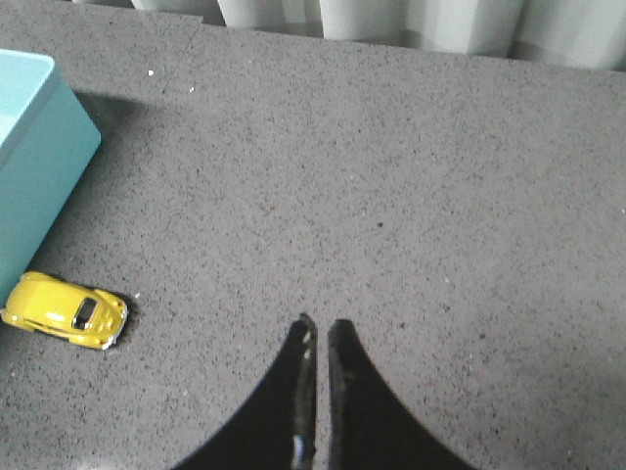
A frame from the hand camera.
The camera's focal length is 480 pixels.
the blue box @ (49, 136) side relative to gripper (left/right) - Left
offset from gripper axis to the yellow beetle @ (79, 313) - Left by 18.4 cm / down by 12.9 cm
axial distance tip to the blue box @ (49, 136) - 33.0 cm
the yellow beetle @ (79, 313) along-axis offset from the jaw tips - 23.6 cm
